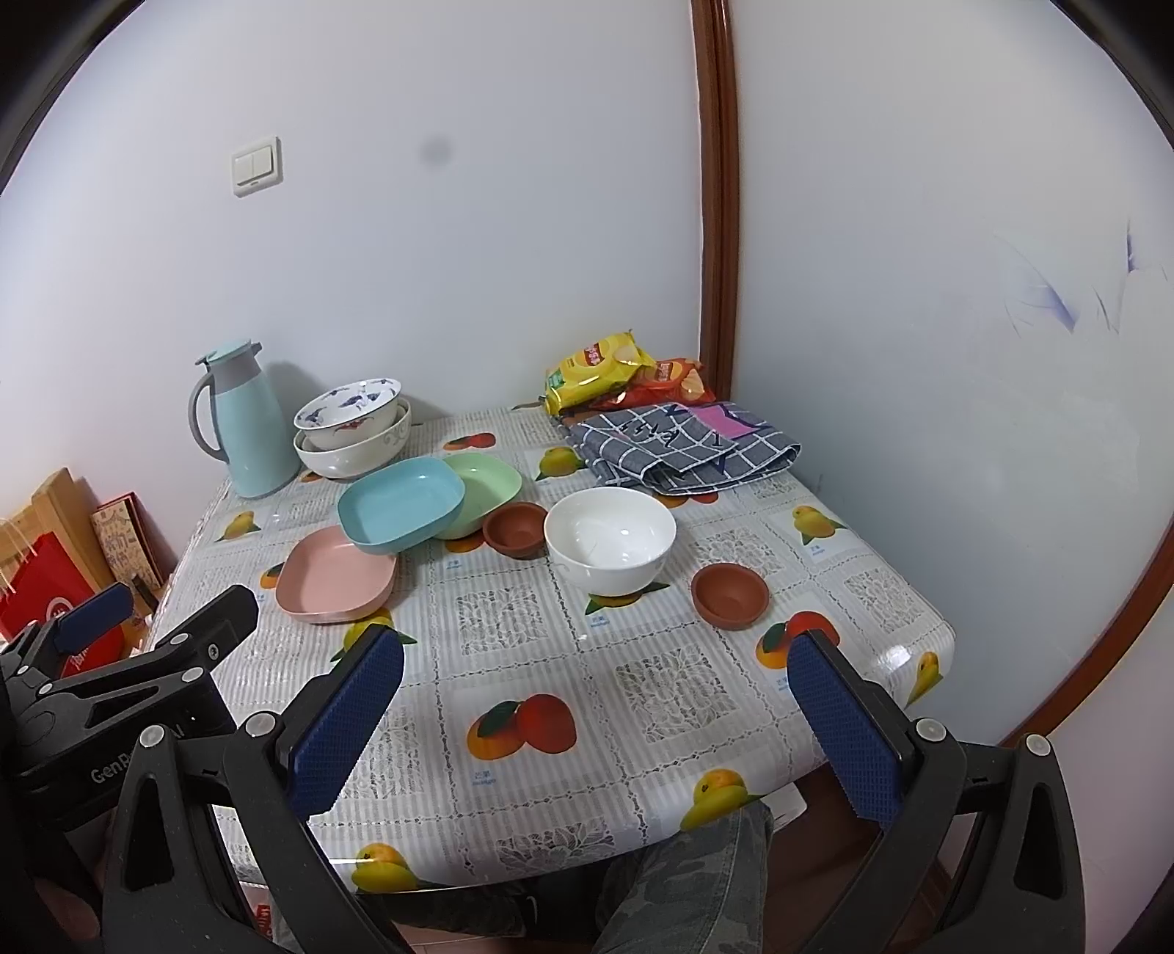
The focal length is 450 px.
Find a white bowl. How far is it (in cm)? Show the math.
Pixel: (609, 538)
Opposite edges: (547, 541), (673, 541)
Size in the image = 673 - 547 = 126 px
Physical size ≈ 11.7 cm
Distance = focal length × physical size / size in the image = 450 × 11.7 / 126 = 41.8 cm
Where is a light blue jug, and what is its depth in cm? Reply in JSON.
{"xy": [254, 439], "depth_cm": 53.7}
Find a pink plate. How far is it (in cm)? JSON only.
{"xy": [328, 581], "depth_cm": 42.5}
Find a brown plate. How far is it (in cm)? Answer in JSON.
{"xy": [731, 594], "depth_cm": 39.7}
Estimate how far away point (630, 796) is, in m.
0.262
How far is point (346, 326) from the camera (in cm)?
62.8
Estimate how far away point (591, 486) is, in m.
0.571
